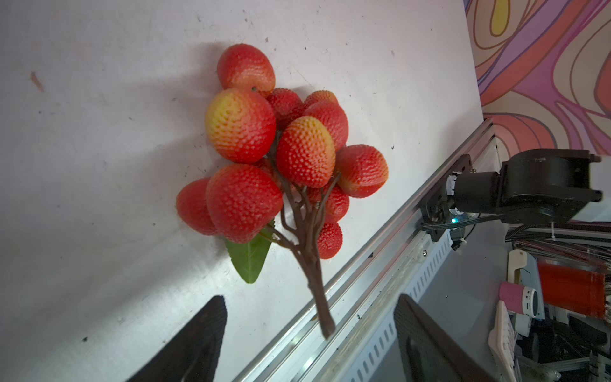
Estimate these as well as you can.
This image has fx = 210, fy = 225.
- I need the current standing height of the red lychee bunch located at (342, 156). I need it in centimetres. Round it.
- 8 cm
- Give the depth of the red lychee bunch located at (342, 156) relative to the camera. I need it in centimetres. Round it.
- 15 cm
